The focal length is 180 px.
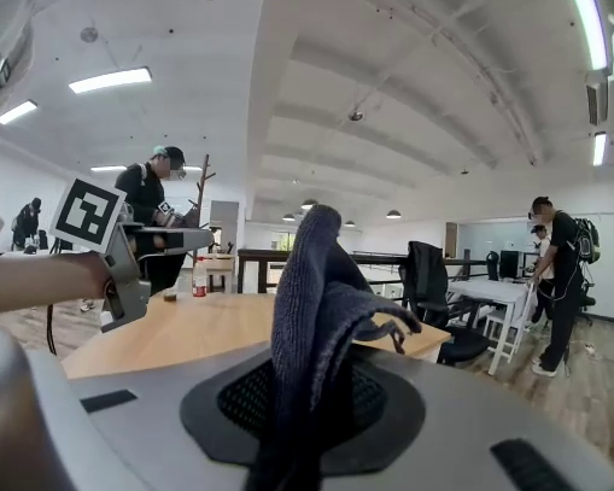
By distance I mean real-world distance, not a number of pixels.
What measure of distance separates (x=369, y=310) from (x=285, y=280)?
0.145 feet

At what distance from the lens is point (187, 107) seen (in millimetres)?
2617

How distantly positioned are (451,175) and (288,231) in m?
5.945

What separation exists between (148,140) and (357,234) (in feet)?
24.180

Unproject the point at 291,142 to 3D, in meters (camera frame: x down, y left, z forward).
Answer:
(-2.381, 0.354, 3.932)

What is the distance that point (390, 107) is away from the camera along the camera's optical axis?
2.615m

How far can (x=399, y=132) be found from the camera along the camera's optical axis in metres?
3.237

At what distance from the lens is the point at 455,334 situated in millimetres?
1080

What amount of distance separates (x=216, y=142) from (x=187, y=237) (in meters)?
4.920

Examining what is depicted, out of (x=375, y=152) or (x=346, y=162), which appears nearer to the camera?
(x=375, y=152)

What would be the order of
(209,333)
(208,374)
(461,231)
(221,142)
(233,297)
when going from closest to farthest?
(208,374), (209,333), (233,297), (221,142), (461,231)

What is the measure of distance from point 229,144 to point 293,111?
1.928 metres

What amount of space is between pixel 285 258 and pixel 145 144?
17.075 ft

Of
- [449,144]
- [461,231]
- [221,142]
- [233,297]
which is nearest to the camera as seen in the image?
[233,297]

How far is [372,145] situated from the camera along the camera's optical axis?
12.542 feet

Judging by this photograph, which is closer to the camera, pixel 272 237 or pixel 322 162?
pixel 322 162

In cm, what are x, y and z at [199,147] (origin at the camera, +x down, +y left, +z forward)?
(-253.4, 273.2, 398.7)

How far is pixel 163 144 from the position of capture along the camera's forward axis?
3.565 metres

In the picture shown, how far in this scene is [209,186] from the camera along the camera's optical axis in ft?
16.439

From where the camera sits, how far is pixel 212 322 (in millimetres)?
578

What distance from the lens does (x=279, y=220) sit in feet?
23.357

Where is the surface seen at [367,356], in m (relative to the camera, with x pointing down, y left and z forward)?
(0.054, -0.030, 0.078)
